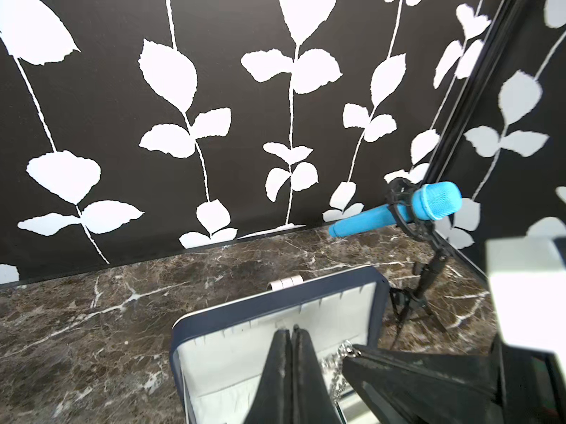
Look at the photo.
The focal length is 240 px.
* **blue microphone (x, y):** column 433, row 201
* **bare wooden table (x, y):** bare wooden table not found
